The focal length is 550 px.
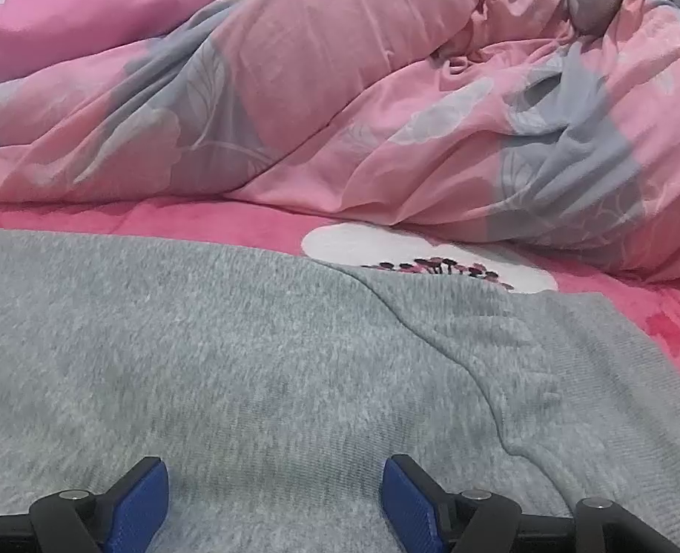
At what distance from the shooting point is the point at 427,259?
41.5 centimetres

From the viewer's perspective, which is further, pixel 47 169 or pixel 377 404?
pixel 47 169

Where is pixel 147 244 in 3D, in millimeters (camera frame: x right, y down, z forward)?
(-101, -18, 280)

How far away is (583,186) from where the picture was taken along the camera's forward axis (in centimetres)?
41.2

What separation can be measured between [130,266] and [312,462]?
0.514 ft

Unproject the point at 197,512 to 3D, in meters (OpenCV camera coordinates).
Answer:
(-0.039, 0.065, 0.139)

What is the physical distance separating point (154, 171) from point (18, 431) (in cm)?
33.3

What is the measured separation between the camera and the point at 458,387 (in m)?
0.183

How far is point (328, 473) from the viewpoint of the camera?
156mm

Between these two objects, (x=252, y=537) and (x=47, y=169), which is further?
(x=47, y=169)

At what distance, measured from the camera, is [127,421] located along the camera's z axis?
6.63 inches

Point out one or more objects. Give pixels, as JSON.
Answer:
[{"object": "rumpled pink-and-grey quilt", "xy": [431, 90]}]

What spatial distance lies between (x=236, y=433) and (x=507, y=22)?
0.548m

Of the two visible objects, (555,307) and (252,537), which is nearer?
(252,537)

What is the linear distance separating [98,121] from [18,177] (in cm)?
8.9

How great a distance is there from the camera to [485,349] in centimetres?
20.7

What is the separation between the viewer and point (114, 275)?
0.845 feet

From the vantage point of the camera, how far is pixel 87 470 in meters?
0.146
